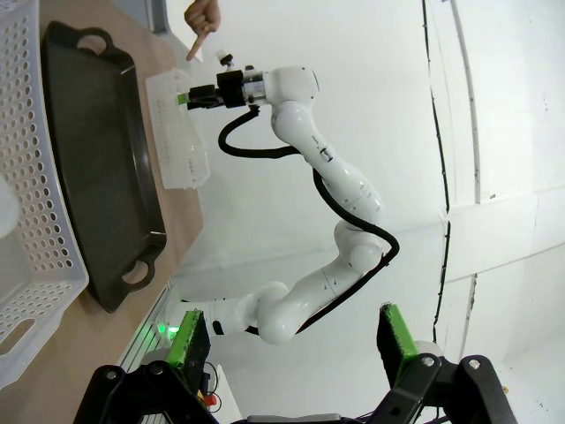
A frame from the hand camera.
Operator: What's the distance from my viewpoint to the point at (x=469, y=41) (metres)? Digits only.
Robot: 1.290
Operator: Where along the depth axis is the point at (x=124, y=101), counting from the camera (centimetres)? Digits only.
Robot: 52.4
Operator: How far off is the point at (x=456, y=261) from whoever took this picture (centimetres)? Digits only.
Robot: 164.4
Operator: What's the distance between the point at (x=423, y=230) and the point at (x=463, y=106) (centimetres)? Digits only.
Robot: 69.6
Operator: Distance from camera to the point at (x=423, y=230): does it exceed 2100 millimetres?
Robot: no
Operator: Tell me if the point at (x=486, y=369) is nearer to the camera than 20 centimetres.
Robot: yes
